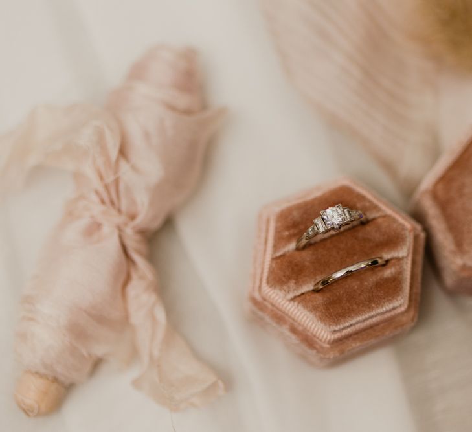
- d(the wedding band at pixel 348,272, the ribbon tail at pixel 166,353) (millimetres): 54
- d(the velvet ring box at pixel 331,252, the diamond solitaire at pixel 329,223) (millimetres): 12
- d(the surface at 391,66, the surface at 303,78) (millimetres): 29
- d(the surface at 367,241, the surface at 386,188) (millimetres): 36
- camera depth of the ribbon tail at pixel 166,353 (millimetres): 204
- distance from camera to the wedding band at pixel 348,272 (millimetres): 191
